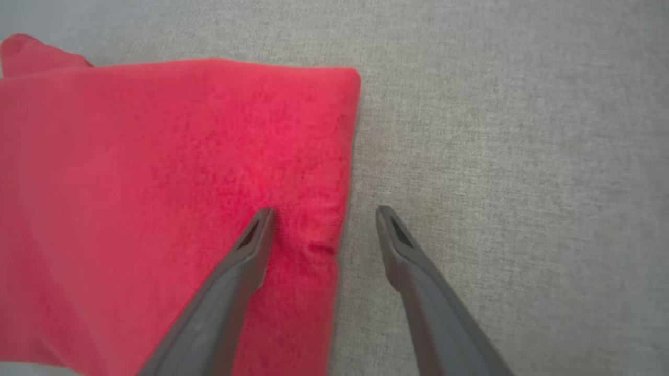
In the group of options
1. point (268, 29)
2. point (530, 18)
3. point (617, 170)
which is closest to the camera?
point (617, 170)

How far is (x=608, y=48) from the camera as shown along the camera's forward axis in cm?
10.6

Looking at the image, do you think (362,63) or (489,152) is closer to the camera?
(489,152)

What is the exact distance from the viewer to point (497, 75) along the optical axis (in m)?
0.11

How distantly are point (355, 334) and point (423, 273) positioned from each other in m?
0.05

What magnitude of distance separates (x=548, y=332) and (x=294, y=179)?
114 mm

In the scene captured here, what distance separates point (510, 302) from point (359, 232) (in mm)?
64

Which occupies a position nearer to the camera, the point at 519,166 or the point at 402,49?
the point at 519,166

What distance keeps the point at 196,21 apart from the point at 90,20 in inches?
4.98

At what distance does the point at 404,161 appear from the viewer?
0.11 metres

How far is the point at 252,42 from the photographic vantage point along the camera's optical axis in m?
0.15

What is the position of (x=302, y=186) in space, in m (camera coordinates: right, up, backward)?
(-0.014, 0.009, -0.107)

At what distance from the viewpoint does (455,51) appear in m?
0.12

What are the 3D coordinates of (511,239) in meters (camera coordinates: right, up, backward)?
(0.070, -0.013, -0.099)

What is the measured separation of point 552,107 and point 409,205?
2.90 inches

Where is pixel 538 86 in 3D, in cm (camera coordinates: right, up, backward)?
(8.9, 5.3, -10.8)

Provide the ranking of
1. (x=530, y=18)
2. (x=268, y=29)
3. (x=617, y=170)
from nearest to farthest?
(x=617, y=170) → (x=530, y=18) → (x=268, y=29)

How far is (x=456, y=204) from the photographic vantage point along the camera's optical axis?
10.6cm

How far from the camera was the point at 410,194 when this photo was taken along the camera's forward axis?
0.362 feet

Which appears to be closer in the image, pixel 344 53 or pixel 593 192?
pixel 593 192

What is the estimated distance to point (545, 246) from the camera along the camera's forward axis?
0.10 meters

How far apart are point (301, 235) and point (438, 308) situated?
0.197 feet

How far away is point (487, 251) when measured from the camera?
100mm
